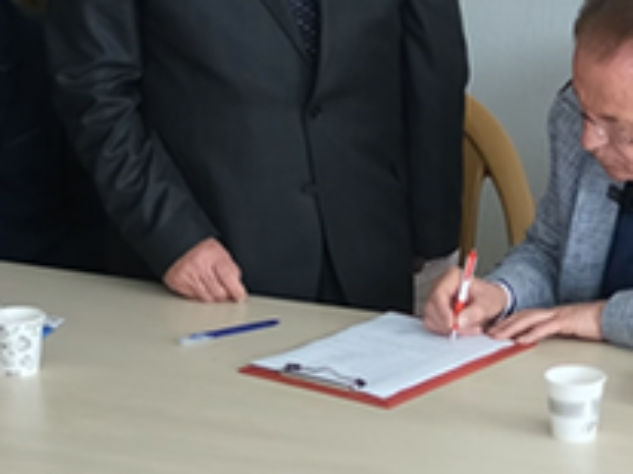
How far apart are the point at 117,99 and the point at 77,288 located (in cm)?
29

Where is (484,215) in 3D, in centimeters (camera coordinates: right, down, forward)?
(37, -5, 430)

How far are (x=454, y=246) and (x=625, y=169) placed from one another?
0.64 metres

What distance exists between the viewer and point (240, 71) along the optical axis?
2.91 metres

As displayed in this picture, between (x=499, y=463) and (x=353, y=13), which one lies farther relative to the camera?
(x=353, y=13)

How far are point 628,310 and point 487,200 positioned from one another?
1.78 metres

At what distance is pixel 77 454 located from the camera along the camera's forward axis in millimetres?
2270

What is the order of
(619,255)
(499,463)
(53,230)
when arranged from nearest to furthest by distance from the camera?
1. (499,463)
2. (619,255)
3. (53,230)

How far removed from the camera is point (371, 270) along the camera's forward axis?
3077 mm

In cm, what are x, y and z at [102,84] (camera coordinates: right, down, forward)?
(-32, -23, 293)

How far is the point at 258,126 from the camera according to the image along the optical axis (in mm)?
2930

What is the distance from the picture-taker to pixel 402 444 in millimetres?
2268

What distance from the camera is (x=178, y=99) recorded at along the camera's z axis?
2.96 metres

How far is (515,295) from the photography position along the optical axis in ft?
8.96

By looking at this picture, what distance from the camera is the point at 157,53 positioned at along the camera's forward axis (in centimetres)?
297

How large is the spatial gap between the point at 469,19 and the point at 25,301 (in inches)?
63.9

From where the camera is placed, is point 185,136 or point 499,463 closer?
point 499,463

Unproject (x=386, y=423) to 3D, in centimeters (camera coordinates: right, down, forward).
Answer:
(8, 22, 234)

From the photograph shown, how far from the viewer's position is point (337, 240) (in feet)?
9.91

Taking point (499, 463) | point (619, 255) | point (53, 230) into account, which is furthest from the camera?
point (53, 230)

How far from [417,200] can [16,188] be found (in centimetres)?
81

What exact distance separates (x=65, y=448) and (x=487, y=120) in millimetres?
1451
